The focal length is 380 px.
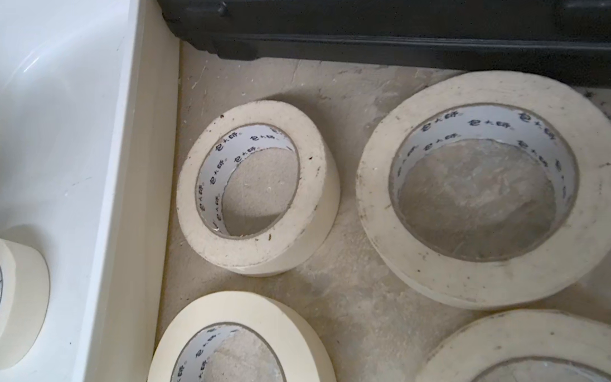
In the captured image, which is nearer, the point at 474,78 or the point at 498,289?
the point at 498,289

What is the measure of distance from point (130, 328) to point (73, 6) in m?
0.384

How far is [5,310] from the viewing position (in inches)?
11.28

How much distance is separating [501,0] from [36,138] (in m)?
0.467

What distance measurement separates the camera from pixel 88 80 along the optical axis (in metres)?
0.408

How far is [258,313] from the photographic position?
8.80 inches

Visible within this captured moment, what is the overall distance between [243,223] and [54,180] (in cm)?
24.5

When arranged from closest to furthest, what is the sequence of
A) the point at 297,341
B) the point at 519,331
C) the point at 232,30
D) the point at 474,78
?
the point at 519,331 → the point at 297,341 → the point at 474,78 → the point at 232,30

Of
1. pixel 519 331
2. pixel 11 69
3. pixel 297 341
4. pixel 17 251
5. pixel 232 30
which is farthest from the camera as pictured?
pixel 11 69

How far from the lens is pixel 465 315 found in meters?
0.227

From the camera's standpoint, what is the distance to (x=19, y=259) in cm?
31.6

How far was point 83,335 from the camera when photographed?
0.187m

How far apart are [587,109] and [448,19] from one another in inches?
3.04

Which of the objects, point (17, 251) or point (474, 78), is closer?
point (474, 78)

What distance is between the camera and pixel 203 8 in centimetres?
28.2

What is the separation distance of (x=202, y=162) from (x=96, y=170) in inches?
6.33

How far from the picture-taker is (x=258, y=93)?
1.065ft

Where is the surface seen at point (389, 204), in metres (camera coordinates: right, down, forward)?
(0.044, 0.008, 0.222)

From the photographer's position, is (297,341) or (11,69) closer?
(297,341)

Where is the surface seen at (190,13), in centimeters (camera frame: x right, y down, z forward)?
(-9.1, -13.0, 28.7)

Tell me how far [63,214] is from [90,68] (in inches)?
6.79

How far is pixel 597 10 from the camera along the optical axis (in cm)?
19.7

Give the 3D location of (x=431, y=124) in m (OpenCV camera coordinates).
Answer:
(0.068, -0.035, 0.236)
